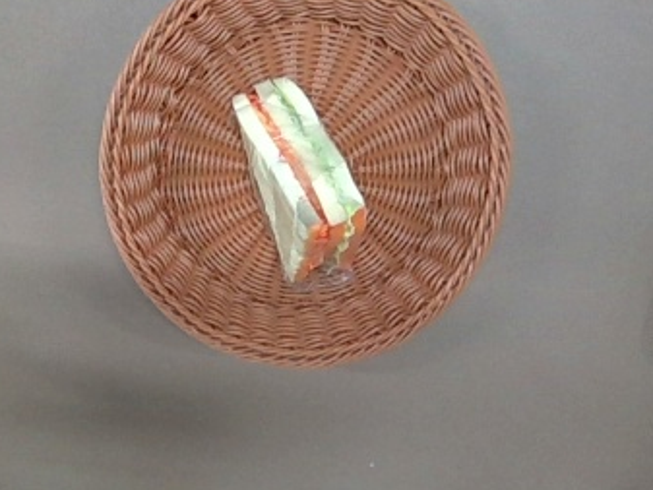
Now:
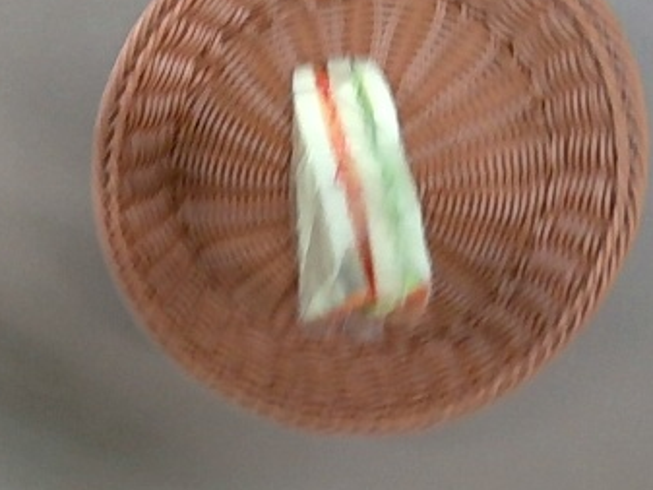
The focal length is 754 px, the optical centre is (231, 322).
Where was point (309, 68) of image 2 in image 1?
[242, 93]
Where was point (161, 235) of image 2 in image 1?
[167, 246]
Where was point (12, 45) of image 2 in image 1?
[22, 139]
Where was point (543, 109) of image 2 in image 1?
[420, 77]
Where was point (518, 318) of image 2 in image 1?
[450, 235]
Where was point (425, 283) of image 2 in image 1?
[362, 207]
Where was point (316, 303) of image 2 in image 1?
[293, 254]
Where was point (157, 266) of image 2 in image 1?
[170, 270]
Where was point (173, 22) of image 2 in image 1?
[137, 86]
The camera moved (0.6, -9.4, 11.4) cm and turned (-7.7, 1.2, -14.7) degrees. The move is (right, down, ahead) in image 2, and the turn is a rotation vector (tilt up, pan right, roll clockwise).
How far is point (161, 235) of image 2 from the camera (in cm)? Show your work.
Same point in image 1: (167, 246)
Lens distortion: small
Without the rotation = (167, 246) rotated by (7.7, -1.2, 14.7) degrees = (185, 126)
Shift in y = 126 - 235 = -109 px
Pixels from centre = 126 - 322 = -196 px
Depth = (focal length * move down - pixels from centre * move ahead) / shift = (754 * (-9.4) - (-196) * 11.4) / (-109) = (-7087.6 - (-2234.4)) / (-109) = -4853.2 / (-109) = 44.5 cm
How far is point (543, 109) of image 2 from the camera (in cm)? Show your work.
Same point in image 1: (420, 77)
Lens distortion: small
Without the rotation = (420, 77) rotated by (7.7, -1.2, 14.7) degrees = (484, 20)
Shift in y = 20 - 109 = -89 px
Pixels from centre = 20 - 322 = -302 px
Depth = (focal length * move down - pixels from centre * move ahead) / shift = (754 * (-9.4) - (-302) * 11.4) / (-89) = (-7087.6 - (-3442.8)) / (-89) = -3644.8 / (-89) = 41.0 cm
